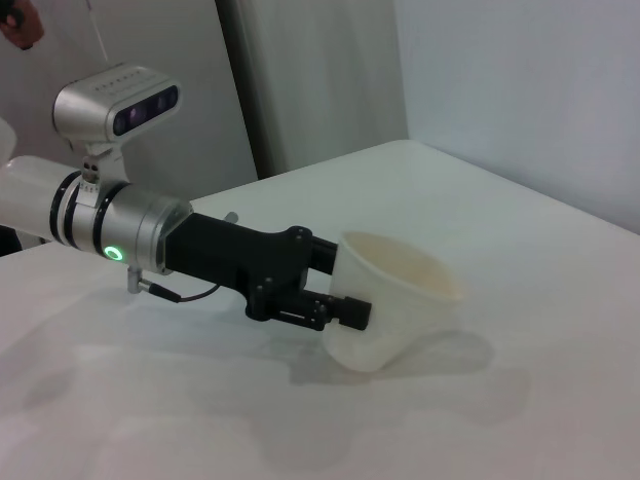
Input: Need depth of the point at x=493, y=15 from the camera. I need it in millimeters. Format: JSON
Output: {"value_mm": 635}
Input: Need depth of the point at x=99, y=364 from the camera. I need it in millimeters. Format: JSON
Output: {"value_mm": 507}
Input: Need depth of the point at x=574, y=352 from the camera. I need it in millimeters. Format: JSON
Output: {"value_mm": 434}
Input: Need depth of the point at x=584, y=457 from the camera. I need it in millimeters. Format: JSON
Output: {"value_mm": 352}
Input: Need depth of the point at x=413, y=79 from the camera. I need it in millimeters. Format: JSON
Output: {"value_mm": 817}
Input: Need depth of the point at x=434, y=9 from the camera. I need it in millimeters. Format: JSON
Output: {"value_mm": 722}
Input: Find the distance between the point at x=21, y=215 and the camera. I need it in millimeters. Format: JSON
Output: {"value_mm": 411}
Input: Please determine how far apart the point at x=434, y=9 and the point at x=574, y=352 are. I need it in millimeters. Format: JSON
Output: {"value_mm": 451}
